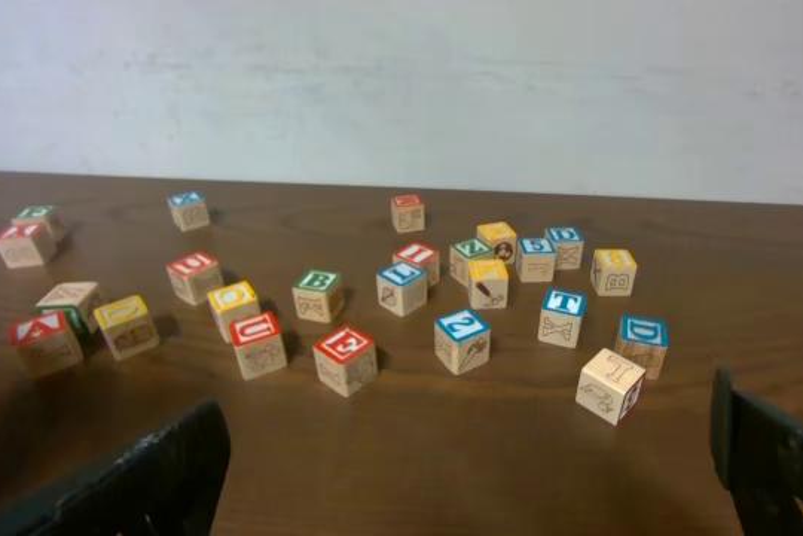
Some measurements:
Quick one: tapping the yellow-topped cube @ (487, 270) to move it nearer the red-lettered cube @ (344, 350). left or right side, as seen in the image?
right

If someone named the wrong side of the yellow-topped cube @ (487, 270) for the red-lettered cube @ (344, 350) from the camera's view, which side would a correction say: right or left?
left

